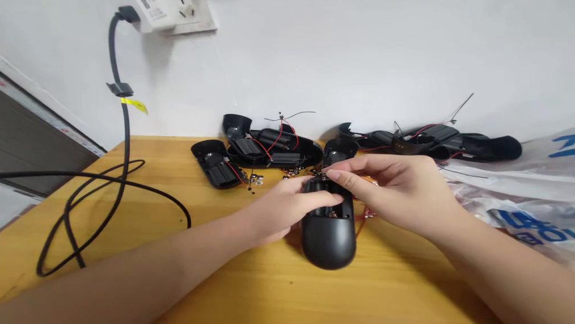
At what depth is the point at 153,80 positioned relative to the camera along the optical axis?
12.37 inches

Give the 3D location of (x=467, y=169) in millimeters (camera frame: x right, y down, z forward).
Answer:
(276, 17, 295)

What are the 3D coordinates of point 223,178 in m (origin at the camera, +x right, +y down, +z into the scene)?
(-0.104, 0.036, 0.287)

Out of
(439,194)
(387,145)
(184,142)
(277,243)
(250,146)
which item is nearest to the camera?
(439,194)

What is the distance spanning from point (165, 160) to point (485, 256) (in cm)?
47.3

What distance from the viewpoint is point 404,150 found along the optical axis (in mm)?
330

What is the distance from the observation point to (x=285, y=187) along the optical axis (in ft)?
0.709

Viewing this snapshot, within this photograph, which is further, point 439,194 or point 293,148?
point 293,148

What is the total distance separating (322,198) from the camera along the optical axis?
18.7cm

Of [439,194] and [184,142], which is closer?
[439,194]

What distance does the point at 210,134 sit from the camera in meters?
0.427

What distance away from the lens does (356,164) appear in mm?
199

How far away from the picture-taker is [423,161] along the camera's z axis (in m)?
0.165

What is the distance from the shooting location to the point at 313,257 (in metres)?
0.184

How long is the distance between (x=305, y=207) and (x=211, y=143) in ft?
0.812

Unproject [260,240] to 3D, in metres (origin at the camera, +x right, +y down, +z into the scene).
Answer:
(-0.029, 0.112, 0.187)

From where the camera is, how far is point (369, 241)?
239 mm

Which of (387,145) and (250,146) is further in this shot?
(387,145)

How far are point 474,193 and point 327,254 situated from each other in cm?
26.1

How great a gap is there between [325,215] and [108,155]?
46.6 cm

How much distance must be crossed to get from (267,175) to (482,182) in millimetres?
321

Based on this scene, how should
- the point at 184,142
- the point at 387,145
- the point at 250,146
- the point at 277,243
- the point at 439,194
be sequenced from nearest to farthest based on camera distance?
the point at 439,194 < the point at 277,243 < the point at 250,146 < the point at 387,145 < the point at 184,142

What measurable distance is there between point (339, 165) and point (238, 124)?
0.254 meters
